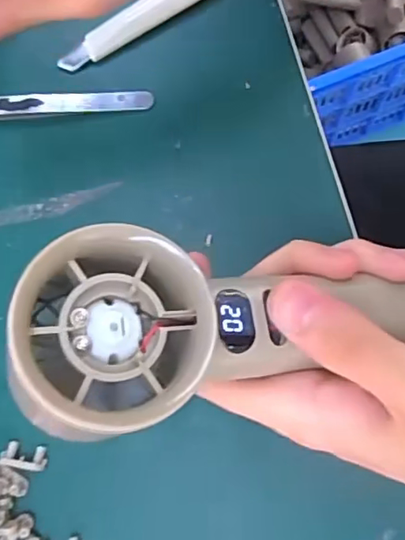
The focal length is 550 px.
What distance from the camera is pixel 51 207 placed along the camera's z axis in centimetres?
27.7

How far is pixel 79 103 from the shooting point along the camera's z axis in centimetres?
28.2

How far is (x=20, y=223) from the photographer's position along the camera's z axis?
0.276 m

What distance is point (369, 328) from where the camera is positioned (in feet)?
0.601

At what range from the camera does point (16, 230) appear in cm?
27.6

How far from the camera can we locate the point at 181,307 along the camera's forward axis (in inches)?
6.92

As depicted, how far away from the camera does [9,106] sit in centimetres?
28.1

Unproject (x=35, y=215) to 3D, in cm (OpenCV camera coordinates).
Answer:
(-8.2, -2.9, 27.6)

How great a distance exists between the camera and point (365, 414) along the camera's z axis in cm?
18.6

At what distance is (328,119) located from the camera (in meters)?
0.894

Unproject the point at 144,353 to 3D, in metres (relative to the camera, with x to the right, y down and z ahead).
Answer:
(-0.017, 0.023, 0.170)

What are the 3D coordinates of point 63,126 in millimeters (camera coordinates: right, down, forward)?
(-74, -79, 292)
